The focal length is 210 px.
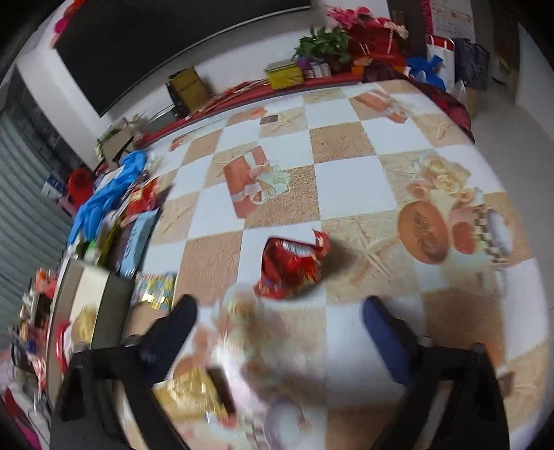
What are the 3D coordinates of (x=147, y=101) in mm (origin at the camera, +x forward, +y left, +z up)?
(1184, 1034, 1058)

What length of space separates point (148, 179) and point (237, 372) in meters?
0.31

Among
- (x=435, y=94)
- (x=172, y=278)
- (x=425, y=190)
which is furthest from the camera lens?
(x=435, y=94)

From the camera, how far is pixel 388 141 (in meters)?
0.18

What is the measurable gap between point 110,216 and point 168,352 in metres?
0.30

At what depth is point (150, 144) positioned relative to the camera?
1.24m

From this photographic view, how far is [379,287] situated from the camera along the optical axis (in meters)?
0.12

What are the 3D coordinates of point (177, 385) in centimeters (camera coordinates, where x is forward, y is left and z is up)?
(11.6, 7.5, -11.0)

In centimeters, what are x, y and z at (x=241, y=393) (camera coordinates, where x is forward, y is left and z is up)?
(11.0, 2.5, -10.2)

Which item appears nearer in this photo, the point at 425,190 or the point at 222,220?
the point at 425,190

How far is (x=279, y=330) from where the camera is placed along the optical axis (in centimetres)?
12.7

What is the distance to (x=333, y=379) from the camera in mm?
101

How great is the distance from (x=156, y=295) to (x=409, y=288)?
0.20 meters

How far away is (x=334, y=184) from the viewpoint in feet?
0.57

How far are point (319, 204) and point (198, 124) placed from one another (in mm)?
1250

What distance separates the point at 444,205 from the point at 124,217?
0.36 metres

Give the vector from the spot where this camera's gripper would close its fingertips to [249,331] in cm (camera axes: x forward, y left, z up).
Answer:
(0.2, 2.1, -2.6)

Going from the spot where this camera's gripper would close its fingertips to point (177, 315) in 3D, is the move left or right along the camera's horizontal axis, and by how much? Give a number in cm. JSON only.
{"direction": "left", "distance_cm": 4.9}

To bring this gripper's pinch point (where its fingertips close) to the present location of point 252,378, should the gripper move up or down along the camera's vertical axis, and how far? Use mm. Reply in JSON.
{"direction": "down", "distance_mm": 54}

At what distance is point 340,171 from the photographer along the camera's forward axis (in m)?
0.18

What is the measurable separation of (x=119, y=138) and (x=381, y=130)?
5.471 ft

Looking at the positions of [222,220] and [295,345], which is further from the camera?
[222,220]

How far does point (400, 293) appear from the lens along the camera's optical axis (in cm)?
11.4

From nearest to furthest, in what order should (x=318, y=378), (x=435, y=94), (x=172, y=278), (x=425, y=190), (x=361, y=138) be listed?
(x=318, y=378) < (x=425, y=190) < (x=172, y=278) < (x=361, y=138) < (x=435, y=94)

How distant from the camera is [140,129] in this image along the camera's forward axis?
1.24m

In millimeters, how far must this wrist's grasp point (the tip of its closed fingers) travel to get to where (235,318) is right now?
39
